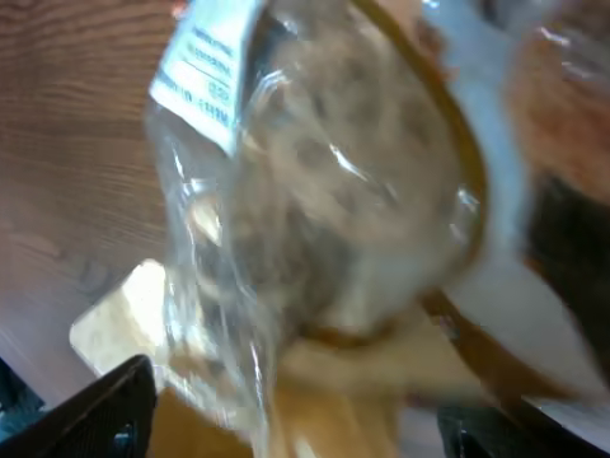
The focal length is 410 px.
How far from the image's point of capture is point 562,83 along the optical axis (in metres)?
0.087

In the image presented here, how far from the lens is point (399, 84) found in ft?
0.348

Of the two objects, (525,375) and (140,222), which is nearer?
(525,375)

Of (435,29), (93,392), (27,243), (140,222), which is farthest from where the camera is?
(27,243)

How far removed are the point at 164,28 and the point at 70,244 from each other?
18.9cm

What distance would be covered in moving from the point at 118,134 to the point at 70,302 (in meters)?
0.187

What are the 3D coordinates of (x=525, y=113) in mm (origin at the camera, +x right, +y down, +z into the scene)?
(49, -26, 93)

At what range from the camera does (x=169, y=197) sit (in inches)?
6.94

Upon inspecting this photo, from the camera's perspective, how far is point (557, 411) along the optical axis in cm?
11.1

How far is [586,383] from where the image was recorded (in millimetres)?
104

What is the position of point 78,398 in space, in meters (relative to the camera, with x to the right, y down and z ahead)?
(-0.039, 0.030, 0.070)

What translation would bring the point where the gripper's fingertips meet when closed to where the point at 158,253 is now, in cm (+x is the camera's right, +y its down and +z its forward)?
(-7.3, -2.2, 11.6)

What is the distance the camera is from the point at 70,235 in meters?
0.277

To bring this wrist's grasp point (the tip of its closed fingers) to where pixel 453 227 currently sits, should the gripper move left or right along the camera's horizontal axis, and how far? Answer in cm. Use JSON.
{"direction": "right", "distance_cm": 4.2}

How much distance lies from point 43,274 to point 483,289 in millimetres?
350

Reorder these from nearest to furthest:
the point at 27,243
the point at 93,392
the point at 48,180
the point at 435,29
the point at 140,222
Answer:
the point at 93,392, the point at 435,29, the point at 140,222, the point at 48,180, the point at 27,243

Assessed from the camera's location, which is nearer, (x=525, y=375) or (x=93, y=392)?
(x=93, y=392)

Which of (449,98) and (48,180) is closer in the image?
(449,98)

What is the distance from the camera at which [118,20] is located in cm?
17.0

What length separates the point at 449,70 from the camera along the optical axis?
100mm

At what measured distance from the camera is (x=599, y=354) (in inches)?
3.94

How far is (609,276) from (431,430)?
77mm

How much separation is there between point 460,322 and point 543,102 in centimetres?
6.2

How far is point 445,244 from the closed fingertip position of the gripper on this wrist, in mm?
53

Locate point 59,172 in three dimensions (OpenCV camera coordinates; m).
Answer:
(-0.156, -0.036, 0.255)

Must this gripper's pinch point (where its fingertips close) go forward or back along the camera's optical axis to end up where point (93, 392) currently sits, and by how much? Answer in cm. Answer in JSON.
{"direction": "back", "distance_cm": 2.2}
